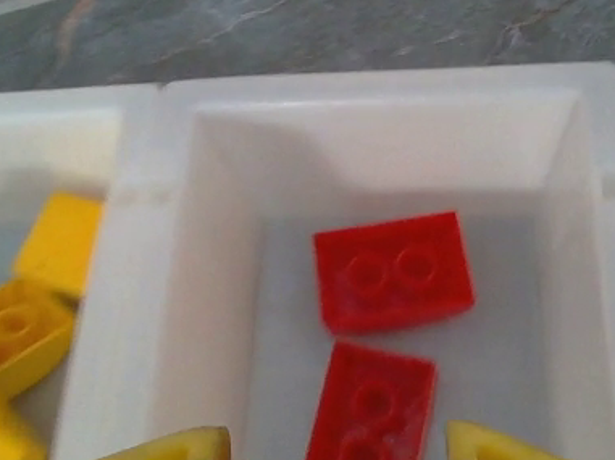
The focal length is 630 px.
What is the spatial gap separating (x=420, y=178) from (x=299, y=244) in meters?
0.058

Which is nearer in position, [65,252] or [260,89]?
[260,89]

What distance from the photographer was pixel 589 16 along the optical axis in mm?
251

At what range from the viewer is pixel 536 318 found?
0.206m

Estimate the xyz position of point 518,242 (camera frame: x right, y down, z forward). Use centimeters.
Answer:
(7.3, 0.4, 21.4)

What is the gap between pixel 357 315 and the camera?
0.197m

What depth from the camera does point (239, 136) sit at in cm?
17.9

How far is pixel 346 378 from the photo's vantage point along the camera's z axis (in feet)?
0.631

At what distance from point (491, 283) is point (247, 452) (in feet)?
0.493

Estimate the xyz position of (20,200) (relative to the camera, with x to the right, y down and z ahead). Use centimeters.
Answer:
(-10.4, -1.1, 23.2)

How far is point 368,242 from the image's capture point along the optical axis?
0.206m

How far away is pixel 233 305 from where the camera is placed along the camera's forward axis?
20.0 centimetres

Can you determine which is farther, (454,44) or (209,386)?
(454,44)

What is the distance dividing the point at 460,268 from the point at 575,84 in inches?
2.61

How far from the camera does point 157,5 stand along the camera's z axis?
29.8 cm

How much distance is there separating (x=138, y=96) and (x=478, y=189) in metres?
0.107

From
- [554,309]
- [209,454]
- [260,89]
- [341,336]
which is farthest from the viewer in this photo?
[341,336]

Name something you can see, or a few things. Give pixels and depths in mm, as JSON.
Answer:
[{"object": "red bin", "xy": [388, 96], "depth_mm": 161}, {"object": "divider", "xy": [129, 325], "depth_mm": 151}]
